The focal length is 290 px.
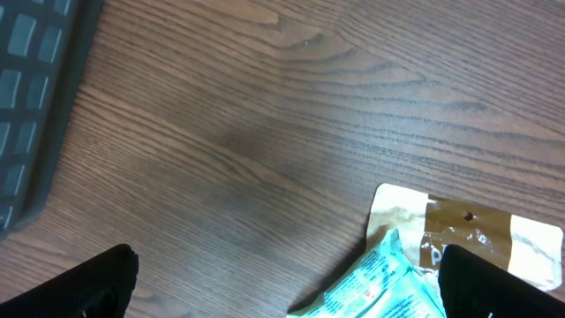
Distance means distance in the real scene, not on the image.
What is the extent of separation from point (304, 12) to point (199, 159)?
15.8 centimetres

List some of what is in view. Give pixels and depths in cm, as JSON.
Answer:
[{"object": "teal packet", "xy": [380, 283], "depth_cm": 22.3}, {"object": "brown-and-white packet", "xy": [478, 224], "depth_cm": 24.3}]

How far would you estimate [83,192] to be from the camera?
0.275m

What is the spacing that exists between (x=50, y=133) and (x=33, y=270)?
14.9 centimetres

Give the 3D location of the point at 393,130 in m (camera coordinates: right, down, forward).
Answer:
(0.094, -0.025, 0.245)

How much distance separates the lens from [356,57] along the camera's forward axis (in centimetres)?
24.2

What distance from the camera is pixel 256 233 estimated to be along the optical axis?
26.4 cm

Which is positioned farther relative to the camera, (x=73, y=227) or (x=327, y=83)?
(x=73, y=227)

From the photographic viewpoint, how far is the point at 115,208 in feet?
0.899

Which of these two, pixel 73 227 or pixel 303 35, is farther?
pixel 73 227

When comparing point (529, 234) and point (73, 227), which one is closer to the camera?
point (529, 234)

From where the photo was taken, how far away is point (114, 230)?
276 millimetres

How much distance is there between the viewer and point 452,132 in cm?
24.1

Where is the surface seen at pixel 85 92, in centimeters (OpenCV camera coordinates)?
(-18.5, -6.3, 26.5)

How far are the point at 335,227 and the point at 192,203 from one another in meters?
0.132

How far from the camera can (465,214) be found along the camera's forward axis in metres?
0.244

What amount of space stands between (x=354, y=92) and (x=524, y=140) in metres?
0.147

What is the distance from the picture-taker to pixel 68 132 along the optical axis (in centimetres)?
27.0
